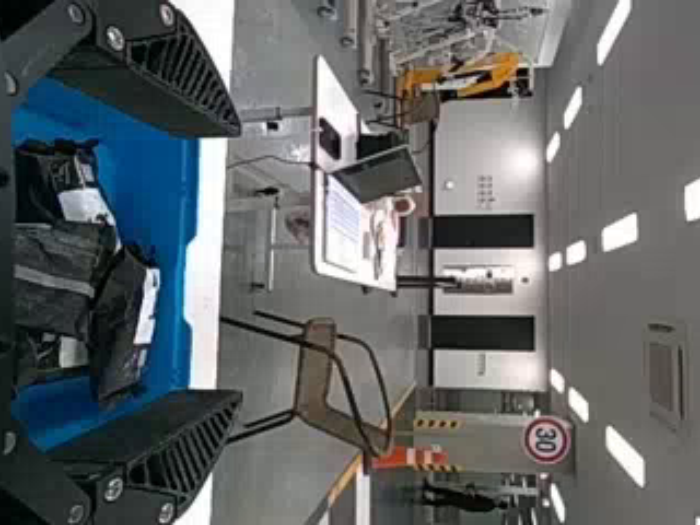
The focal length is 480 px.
In a top-bottom mirrored copy of this photo, which side shows the blue bin near (x=147, y=160), right or left?
Left.
Is the round sign more or less of a hazard to an arm working on the left side of the view than to one on the right?
Less.
If the right half of the photo were blacked out, could you still see the round sign?
No.
